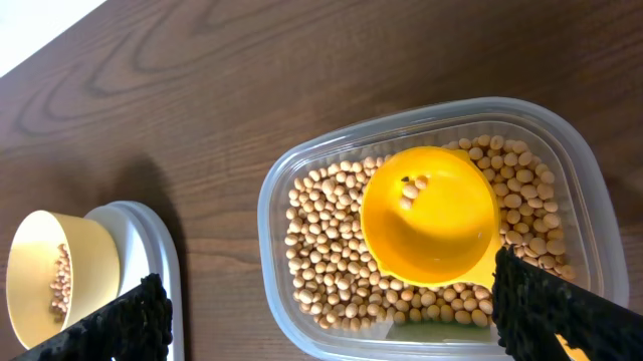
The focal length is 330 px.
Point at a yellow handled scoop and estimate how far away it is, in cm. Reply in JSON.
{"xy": [427, 216], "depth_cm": 17.6}
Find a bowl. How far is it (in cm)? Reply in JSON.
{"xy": [35, 261], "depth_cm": 31.3}
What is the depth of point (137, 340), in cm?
8.1
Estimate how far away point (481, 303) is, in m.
0.154
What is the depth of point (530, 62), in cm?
19.6
